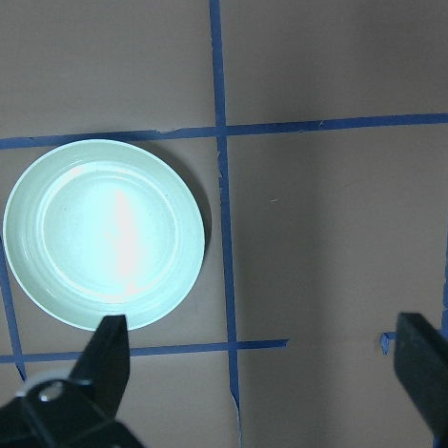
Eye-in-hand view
(1) Exercise: find the lateral displacement from the fingertips to the plate near (x=103, y=229).
a) right: 14.7 cm
b) left: 14.7 cm
Solution: b) left: 14.7 cm
(2) Estimate the distance from the camera to the plate near (x=103, y=229).
a) 45.7 cm
b) 21.2 cm
Solution: a) 45.7 cm
